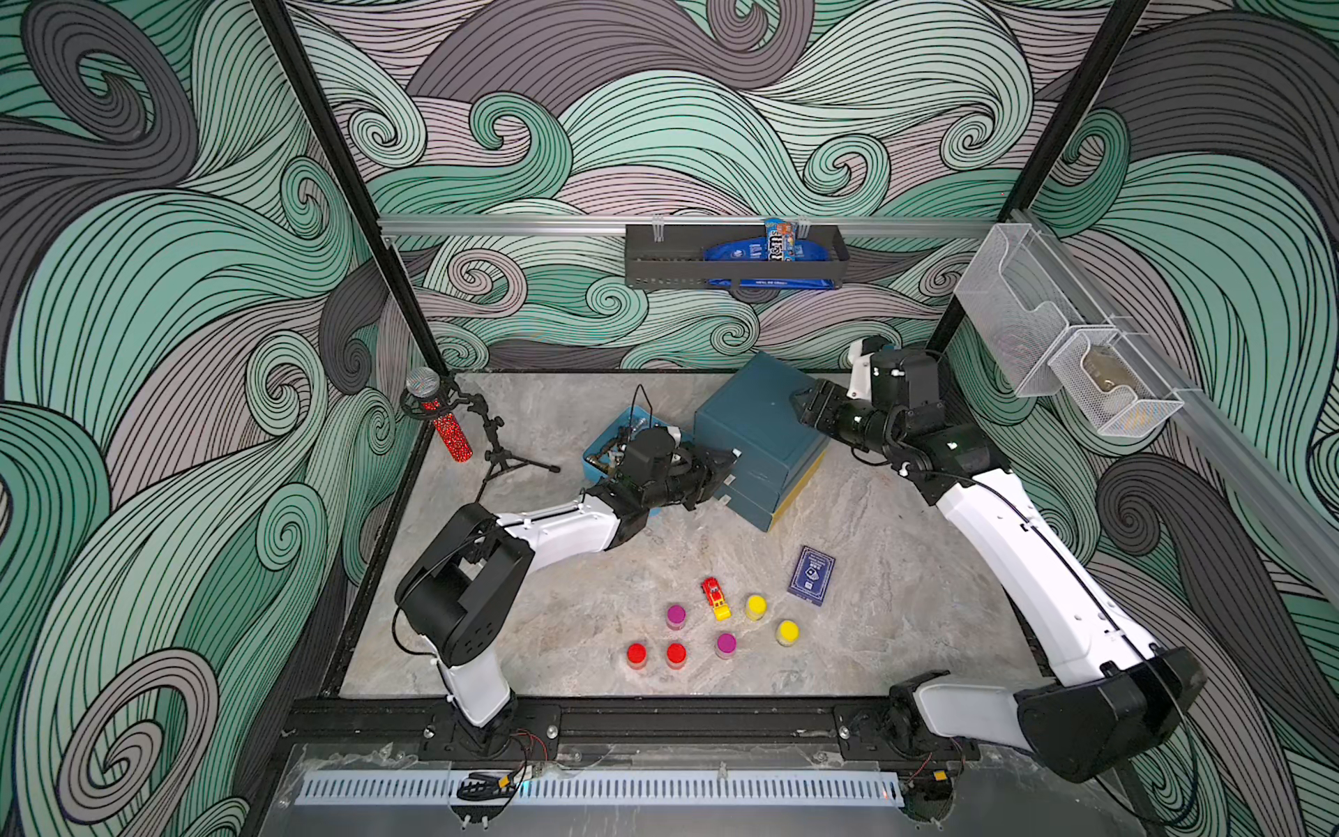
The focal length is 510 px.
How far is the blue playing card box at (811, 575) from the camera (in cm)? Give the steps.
Edge pixels: (804, 600), (818, 550)
True size ≈ 9.2 cm
Size in the image = √((818 − 804)² + (600 − 550)²) = 52 px
Depth = focal length × true size / size in the image = 510 × 9.2 / 52 = 90.2 cm
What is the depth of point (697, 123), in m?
0.849
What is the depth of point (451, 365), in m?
1.262
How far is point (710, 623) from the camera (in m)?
0.859
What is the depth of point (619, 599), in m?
0.880
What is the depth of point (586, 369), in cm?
127.0
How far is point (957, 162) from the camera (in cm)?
89.1
